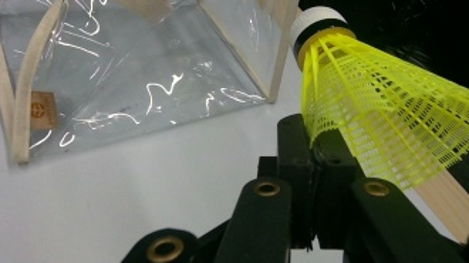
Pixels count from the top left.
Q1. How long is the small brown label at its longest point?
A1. Approx. 0.03 meters.

